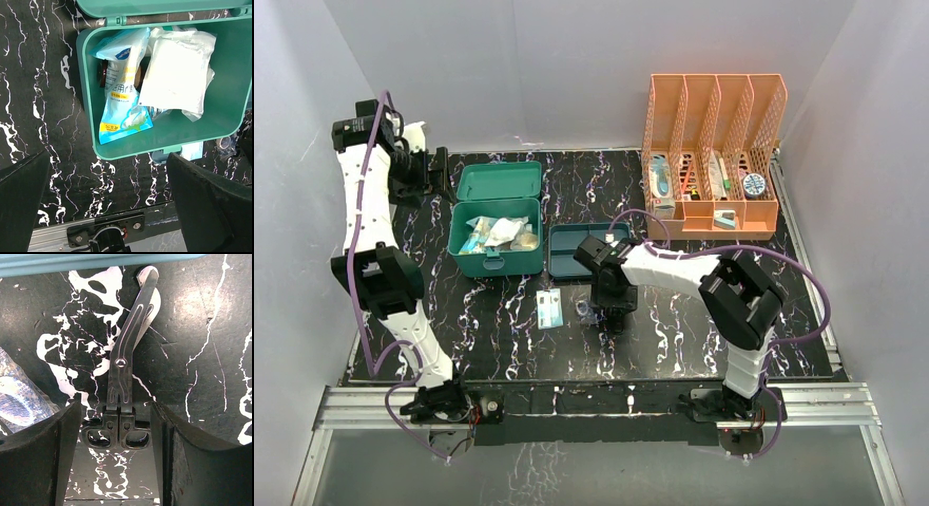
quick check: the blue-and-white pouch at pixel <123, 89> or pixel <213, 194> closer to cam? pixel <213, 194>
Compute the depth of pixel <227, 26> in camera coordinates. Give it in centimetres. Just the number. 28.6
What's the range from the camera to pixel <137, 168> (centimetres)? Just the number. 45.7
Find the distance between pixel <69, 121> and the camera. Give it in centimetres. Just the number. 35.9
What's the distance from my viewpoint to pixel <210, 202> (centimetres)? Just the number. 8.5
Judge whether pixel <228, 238> lies more than 10 centimeters away from the camera. Return a boolean. False
What's the camera's distance to pixel <15, 29> (centimetres)? Just the number. 27.4
